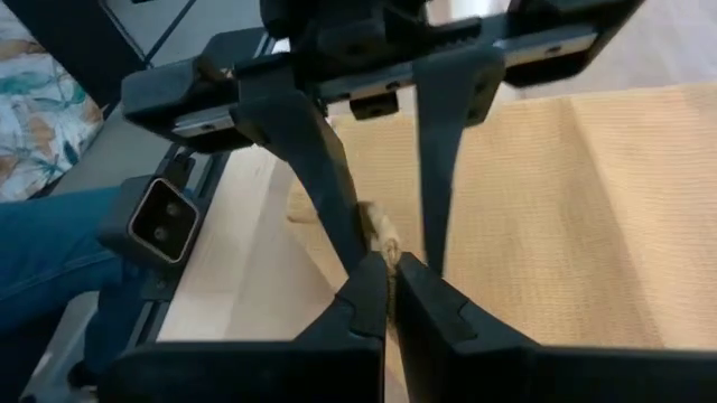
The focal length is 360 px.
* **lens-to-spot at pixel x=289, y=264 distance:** 22.5 centimetres.
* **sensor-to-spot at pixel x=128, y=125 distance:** 185.3 centimetres.
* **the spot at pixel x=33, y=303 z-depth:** 60.7 centimetres.
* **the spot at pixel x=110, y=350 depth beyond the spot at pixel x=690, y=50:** 49.8 centimetres.
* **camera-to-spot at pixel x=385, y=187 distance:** 24.0 centimetres.
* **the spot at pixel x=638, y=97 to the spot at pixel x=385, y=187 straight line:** 17.5 centimetres.
